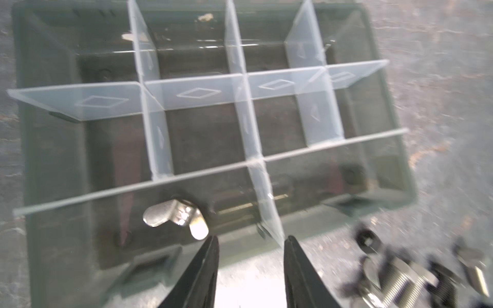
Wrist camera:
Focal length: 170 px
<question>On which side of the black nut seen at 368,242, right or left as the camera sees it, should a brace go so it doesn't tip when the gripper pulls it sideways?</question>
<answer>Left.</answer>
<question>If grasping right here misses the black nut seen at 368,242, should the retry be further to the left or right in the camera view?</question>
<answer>Right.</answer>
